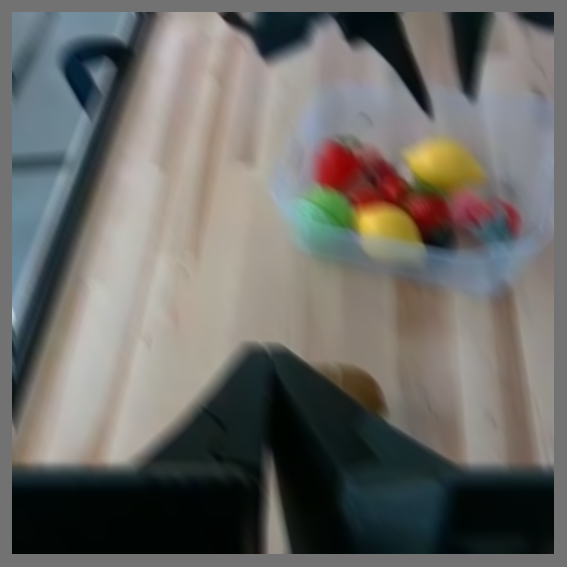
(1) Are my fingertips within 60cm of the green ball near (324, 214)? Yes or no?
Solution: Yes
